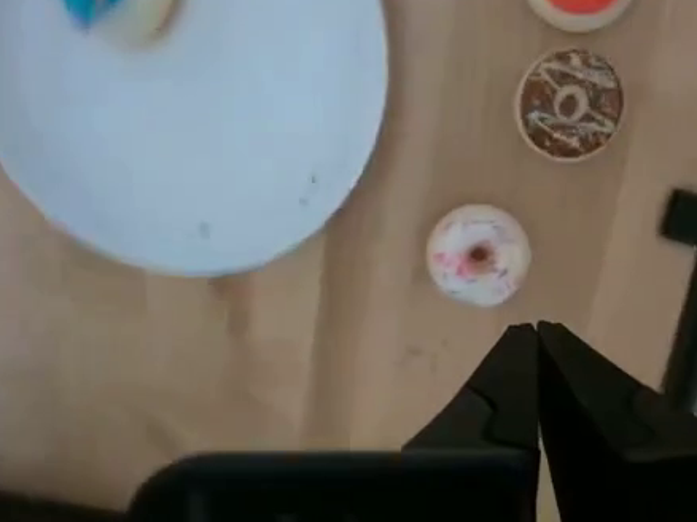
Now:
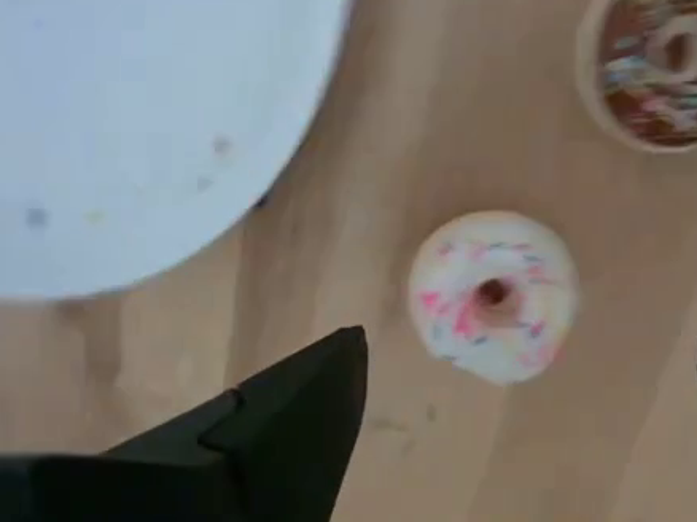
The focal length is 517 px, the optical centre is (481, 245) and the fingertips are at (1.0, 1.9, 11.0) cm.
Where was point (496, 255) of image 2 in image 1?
[477, 227]
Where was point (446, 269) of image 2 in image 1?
[448, 238]
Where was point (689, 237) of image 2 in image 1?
[595, 212]
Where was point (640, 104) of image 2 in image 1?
[552, 135]
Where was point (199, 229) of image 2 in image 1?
[301, 228]
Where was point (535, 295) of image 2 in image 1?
[502, 250]
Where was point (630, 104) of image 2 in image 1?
[546, 136]
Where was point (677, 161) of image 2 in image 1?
[580, 167]
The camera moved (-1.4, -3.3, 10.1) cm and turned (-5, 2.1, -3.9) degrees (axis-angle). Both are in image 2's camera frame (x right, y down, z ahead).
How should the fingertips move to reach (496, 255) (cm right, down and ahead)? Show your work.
Match in image 1: (477, 227)
Lens distortion: small
With the camera's turn undone = (477, 227) rotated by (5, -2.1, 3.9) degrees = (461, 181)
Parallax in y = 181 - 255 = -74 px
Pixels from centre = 181 - 245 = -64 px
Depth = (focal length * move down - pixels from centre * move ahead) / parallax = (517 * (-3.3) - (-64) * 10.1) / (-74) = (-1706.1 - (-646.4)) / (-74) = -1059.7 / (-74) = 14.3 cm
Right of the camera = (x - centre x) * depth / focal length = (496 - 481) * 14.3 / 517 = 0.4 cm
Down from the camera = (y - centre y) * depth / focal length = (255 - 245) * 14.3 / 517 = 0.3 cm
Offset = (right, down, depth) - fingertips = (0.4, 0.3, 14.3) - (1.0, 1.9, 11.0) = (-0.6, -1.6, 3.3) cm
Is that point where the fingertips would close? no
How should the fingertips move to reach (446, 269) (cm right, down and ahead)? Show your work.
Match in image 1: (448, 238)
Lens distortion: small
With the camera's turn undone = (448, 238) rotated by (5, -2.1, 3.9) degrees = (431, 190)
Parallax in y = 190 - 269 = -79 px
Pixels from centre = 190 - 245 = -55 px
Depth = (focal length * move down - pixels from centre * move ahead) / parallax = (517 * (-3.3) - (-55) * 10.1) / (-79) = (-1706.1 - (-555.5)) / (-79) = -1150.6 / (-79) = 14.6 cm
Right of the camera = (x - centre x) * depth / focal length = (446 - 481) * 14.6 / 517 = -1.0 cm
Down from the camera = (y - centre y) * depth / focal length = (269 - 245) * 14.6 / 517 = 0.7 cm
Offset = (right, down, depth) - fingertips = (-1.0, 0.7, 14.6) - (1.0, 1.9, 11.0) = (-2.0, -1.2, 3.6) cm
Is that point where the fingertips would close? no
